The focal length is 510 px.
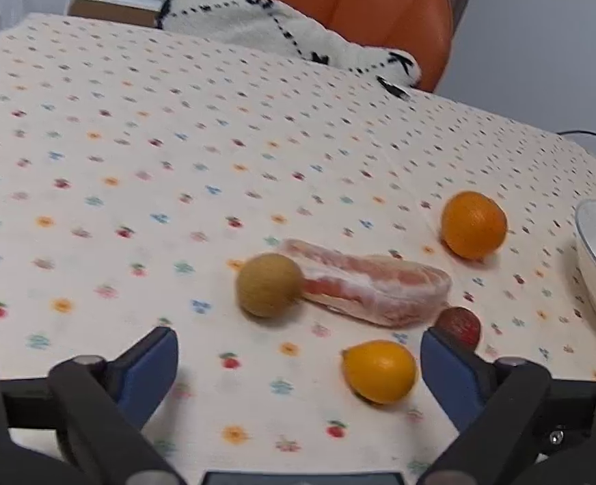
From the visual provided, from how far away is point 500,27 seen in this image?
4.928 feet

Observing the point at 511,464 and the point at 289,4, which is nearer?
the point at 511,464

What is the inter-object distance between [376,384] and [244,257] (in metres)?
0.087

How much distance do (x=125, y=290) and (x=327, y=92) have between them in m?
0.321

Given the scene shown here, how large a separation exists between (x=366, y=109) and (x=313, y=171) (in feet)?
0.520

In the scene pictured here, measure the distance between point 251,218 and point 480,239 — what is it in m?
0.129

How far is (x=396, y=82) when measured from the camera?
83.6 cm

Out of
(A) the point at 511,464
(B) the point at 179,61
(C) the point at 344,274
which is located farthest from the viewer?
(B) the point at 179,61

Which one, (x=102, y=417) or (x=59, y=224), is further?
(x=59, y=224)

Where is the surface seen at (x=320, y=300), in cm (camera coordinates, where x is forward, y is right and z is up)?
(21.8, 1.0, -2.5)

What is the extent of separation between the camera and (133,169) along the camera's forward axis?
259mm

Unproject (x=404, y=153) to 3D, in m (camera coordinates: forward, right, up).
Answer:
(0.393, 0.085, 0.070)

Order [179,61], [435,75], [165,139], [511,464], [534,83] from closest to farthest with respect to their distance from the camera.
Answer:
[511,464] → [165,139] → [179,61] → [435,75] → [534,83]

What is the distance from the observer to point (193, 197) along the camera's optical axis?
258mm

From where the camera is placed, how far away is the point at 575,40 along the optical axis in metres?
1.192

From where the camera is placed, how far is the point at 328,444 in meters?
0.167

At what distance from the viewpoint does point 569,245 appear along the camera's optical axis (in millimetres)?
361

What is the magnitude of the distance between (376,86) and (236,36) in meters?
0.376

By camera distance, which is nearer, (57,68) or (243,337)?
(243,337)

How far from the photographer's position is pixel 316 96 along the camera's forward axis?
437 millimetres

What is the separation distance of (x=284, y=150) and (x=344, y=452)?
0.214 metres

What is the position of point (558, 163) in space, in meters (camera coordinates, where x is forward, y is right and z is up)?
(0.538, 0.307, 0.090)

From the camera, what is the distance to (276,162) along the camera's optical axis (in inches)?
12.43
